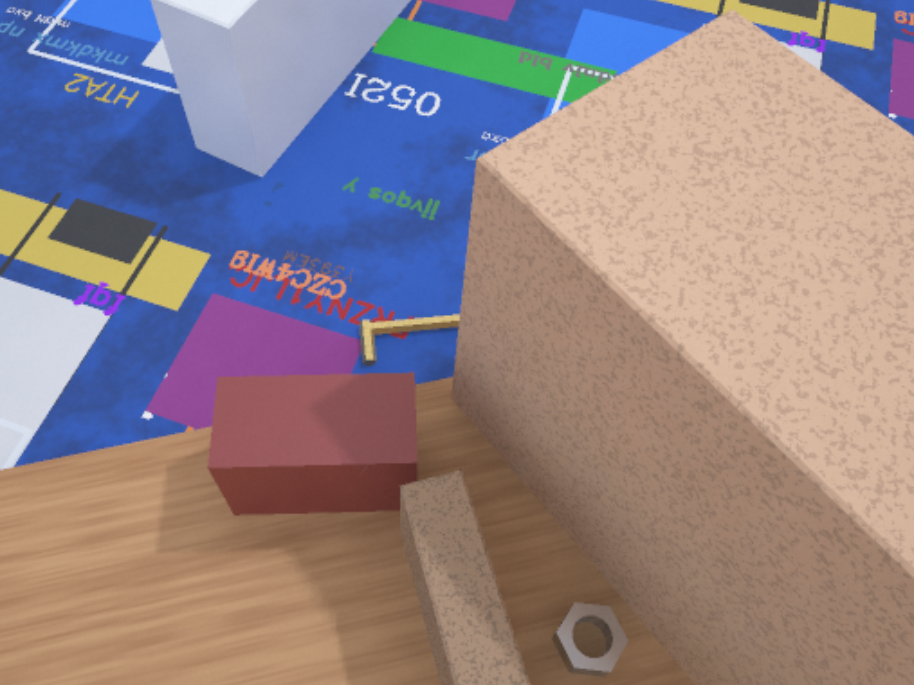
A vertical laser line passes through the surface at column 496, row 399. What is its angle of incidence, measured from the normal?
90 degrees

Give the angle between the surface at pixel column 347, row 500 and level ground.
90 degrees

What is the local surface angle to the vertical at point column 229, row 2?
90 degrees

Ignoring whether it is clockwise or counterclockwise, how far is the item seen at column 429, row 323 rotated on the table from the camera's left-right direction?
8 degrees

